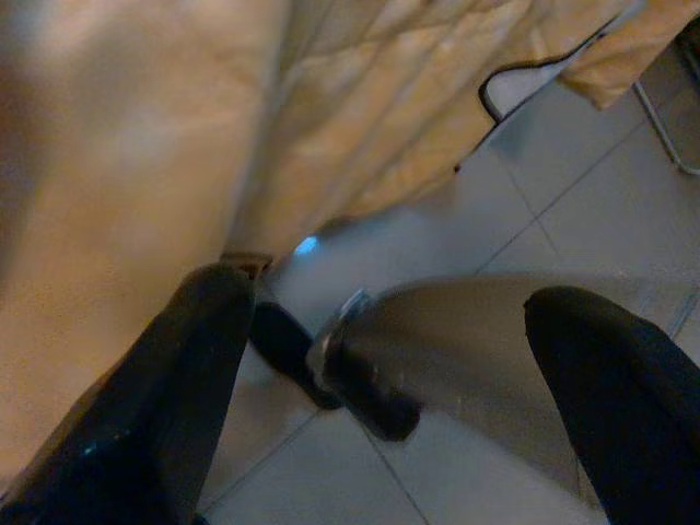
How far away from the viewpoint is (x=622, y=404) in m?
0.073

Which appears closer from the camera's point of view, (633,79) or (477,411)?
(477,411)

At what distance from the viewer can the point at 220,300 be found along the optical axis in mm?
83

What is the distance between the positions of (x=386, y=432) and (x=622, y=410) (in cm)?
25.0

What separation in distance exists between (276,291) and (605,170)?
0.780 meters

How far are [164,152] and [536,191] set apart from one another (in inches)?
33.51

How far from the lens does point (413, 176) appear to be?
29.7 centimetres

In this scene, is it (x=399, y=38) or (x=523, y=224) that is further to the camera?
(x=523, y=224)

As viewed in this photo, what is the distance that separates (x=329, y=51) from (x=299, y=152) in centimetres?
4.5

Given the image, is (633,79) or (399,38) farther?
(633,79)

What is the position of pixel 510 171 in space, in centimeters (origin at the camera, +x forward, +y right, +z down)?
(83.3, 29.1, -17.1)

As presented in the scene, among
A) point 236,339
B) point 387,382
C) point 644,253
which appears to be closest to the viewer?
point 236,339

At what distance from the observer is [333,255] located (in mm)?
651

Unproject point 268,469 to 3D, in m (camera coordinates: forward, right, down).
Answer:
(0.584, -0.114, 0.273)

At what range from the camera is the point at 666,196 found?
3.466 ft

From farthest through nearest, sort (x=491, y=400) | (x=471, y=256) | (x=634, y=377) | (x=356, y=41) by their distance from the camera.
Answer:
(x=471, y=256), (x=491, y=400), (x=356, y=41), (x=634, y=377)

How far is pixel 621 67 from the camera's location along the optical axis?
52.0 centimetres

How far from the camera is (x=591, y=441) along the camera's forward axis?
3.26 inches

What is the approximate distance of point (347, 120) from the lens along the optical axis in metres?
0.176

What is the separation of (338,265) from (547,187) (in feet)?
1.581

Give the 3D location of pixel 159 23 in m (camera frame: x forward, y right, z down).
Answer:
(0.095, -0.042, -0.052)

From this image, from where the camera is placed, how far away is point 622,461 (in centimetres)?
7.4

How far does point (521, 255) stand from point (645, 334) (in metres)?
0.781
